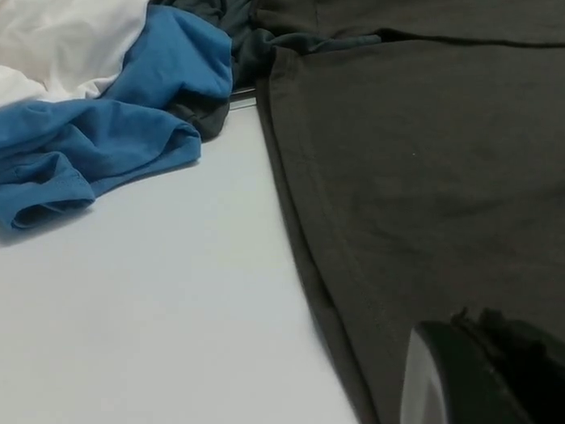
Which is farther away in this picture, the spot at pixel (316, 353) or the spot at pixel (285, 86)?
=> spot at pixel (285, 86)
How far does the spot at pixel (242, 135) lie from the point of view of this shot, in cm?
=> 50.7
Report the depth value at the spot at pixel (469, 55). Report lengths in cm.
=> 56.5
